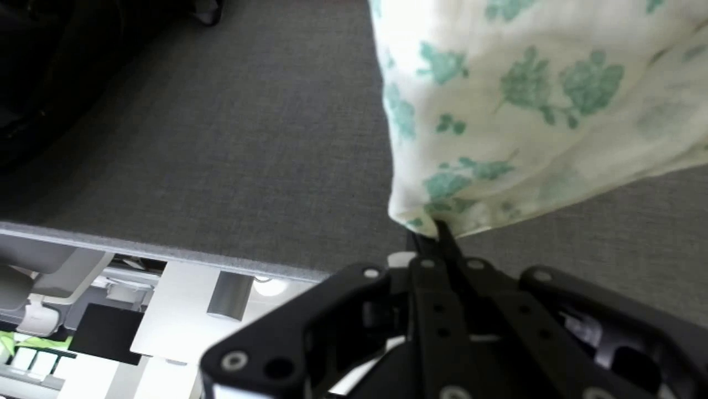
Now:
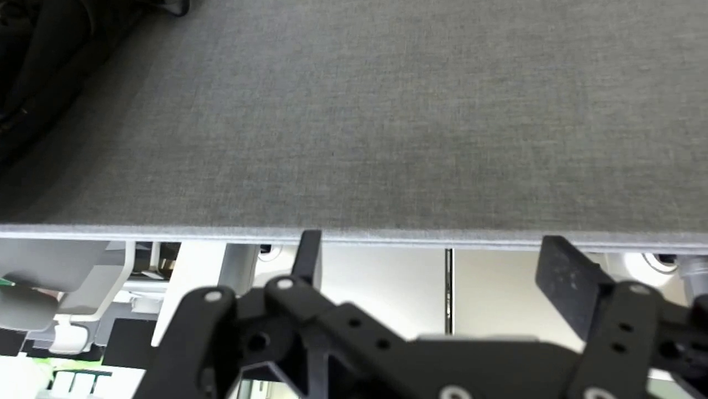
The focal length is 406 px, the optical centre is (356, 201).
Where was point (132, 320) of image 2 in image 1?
[106, 307]
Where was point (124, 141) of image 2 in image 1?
[137, 150]
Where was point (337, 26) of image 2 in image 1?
[369, 61]
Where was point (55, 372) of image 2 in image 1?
[17, 347]
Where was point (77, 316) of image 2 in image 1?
[50, 298]
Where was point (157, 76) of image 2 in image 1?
[179, 86]
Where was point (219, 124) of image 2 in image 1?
[238, 147]
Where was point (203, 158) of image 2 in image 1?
[218, 180]
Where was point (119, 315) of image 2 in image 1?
[93, 300]
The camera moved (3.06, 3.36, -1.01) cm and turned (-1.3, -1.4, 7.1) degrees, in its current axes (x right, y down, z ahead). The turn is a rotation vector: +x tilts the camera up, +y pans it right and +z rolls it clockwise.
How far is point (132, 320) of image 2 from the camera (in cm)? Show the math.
In image 1: (106, 307)
Lens distortion: small
Without the rotation = (106, 307) rotated by (1.3, 1.4, -7.1) degrees = (135, 325)
Shift in y = 325 - 320 = 5 px, too small to triangulate
Estimated depth ~ 347.7 cm
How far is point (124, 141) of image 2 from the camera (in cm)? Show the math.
In image 1: (137, 150)
Lens distortion: small
Without the rotation = (137, 150) rotated by (1.3, 1.4, -7.1) degrees = (144, 168)
Shift in y = 168 - 141 = 27 px
Pixels from centre = 168 - 201 = -33 px
Depth = (focal length * move down - pixels from centre * move ahead) / shift = (406 * 3.36 - (-33) * (-1.01)) / 27 = (1364.16 - 33.33) / 27 = 1330.83 / 27 = 49.3 cm
